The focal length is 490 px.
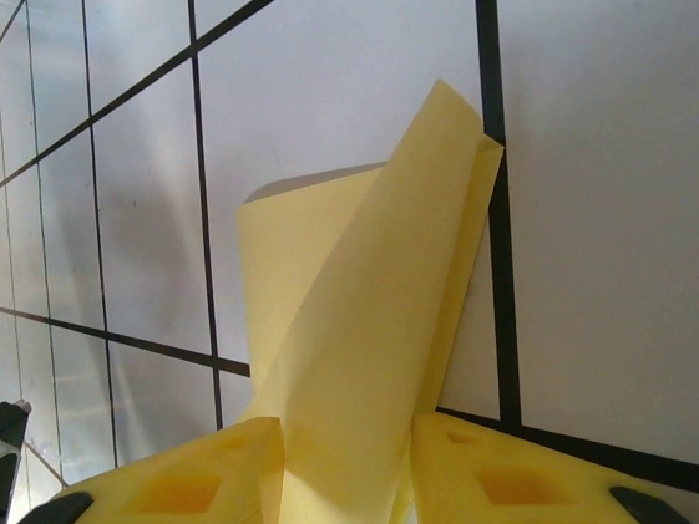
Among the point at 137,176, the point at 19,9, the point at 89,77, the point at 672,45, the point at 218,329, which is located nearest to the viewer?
the point at 672,45

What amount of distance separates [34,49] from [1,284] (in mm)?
207

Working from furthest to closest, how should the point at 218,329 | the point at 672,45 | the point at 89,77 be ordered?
the point at 89,77 → the point at 218,329 → the point at 672,45

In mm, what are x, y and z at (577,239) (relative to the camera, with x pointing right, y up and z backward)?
(35, 3, -76)

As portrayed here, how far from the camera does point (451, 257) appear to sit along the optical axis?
0.09 meters

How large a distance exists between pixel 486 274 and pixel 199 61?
11.5 centimetres

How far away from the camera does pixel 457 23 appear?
3.45 inches

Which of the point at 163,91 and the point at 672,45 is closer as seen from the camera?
the point at 672,45

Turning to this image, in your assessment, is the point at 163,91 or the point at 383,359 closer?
the point at 383,359

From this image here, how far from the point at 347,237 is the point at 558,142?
1.68 inches

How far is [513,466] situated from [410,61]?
7.4cm

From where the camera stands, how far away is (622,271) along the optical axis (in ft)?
0.24

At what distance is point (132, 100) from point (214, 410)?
122mm

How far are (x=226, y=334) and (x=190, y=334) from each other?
0.02 meters

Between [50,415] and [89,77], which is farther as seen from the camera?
[50,415]

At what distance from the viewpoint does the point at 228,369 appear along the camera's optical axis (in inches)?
5.91

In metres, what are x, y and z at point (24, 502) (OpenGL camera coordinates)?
(-0.262, -0.194, -0.385)

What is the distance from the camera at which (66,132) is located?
0.25 metres

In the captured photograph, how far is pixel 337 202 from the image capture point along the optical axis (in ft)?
0.36

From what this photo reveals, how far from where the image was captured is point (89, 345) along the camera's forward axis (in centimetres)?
24.4

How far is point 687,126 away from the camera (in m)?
0.07

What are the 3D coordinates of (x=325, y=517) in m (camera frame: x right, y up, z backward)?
(-0.005, -0.055, -0.106)

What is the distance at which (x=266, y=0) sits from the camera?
0.413 feet
